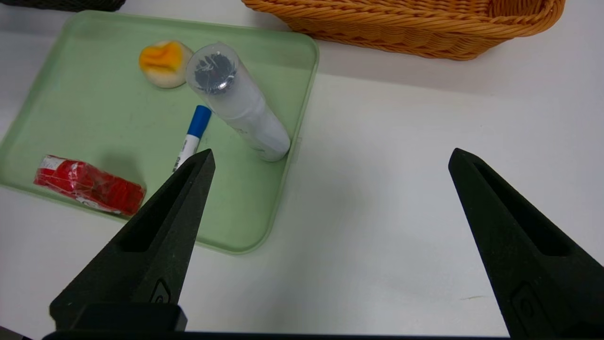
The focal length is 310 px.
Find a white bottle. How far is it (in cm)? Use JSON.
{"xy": [219, 79], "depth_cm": 20.0}
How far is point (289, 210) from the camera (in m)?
0.323
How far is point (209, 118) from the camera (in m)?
0.364
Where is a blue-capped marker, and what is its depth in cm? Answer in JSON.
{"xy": [202, 114], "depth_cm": 35.7}
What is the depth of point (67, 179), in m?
0.266
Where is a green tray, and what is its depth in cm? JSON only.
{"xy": [97, 118], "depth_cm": 39.6}
